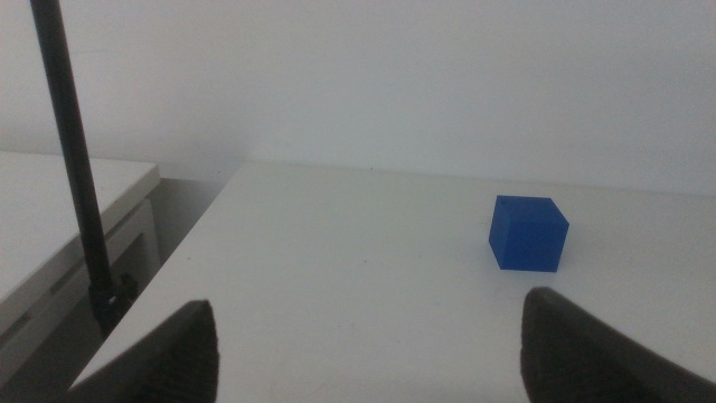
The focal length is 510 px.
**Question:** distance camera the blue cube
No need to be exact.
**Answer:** 0.45 m

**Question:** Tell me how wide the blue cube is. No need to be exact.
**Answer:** 0.07 m

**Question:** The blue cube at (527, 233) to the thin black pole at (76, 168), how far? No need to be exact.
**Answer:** 0.40 m

